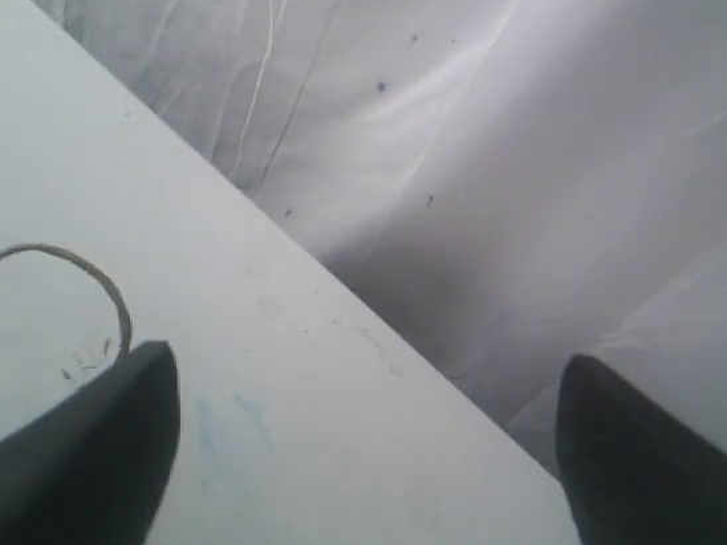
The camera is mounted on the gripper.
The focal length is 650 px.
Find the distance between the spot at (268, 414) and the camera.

roughly 21.8 in

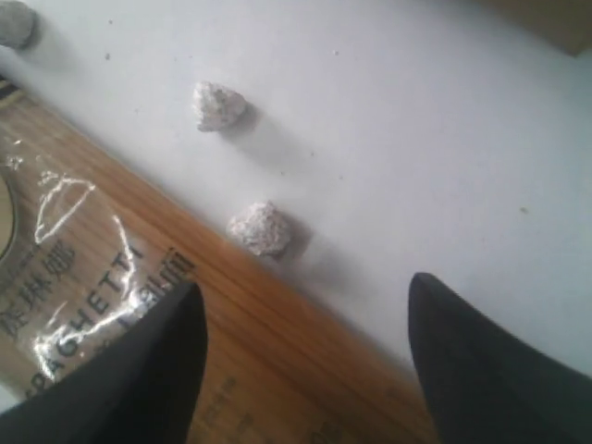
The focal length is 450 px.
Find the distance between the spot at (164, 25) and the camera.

roughly 7.1 in

